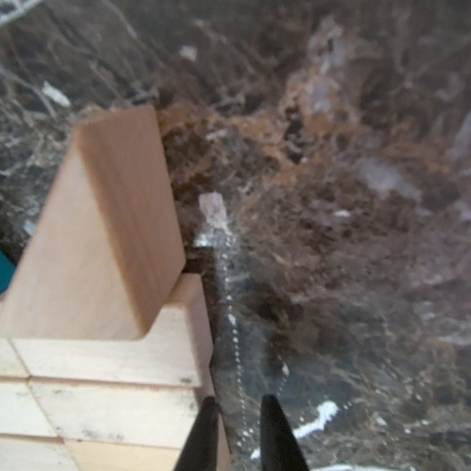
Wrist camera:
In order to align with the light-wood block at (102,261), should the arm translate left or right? Left, as far as I can tell.
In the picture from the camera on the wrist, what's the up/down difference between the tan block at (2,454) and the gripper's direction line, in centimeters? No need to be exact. It's 5 centimeters down.
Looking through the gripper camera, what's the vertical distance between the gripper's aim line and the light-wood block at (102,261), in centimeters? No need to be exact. Offset is 6 centimeters up.
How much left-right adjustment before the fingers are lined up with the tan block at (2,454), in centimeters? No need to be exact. Probably 10 centimeters left.
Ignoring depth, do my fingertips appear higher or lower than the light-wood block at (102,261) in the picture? The fingertips are lower in the picture.
